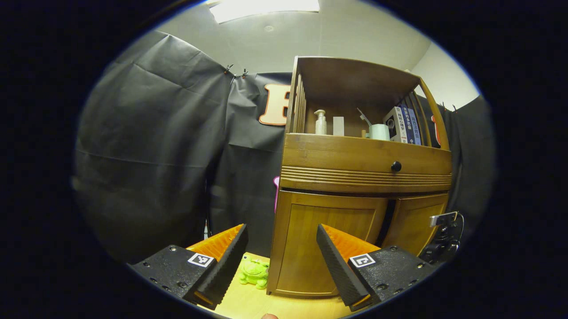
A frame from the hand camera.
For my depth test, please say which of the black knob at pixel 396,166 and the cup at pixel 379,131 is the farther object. cup
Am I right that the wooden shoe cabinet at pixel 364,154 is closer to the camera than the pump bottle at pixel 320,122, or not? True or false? True
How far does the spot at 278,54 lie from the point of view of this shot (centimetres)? 77.6
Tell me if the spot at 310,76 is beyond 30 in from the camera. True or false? False
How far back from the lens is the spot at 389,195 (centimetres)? 25.7
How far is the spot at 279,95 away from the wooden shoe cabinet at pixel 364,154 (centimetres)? 67.9
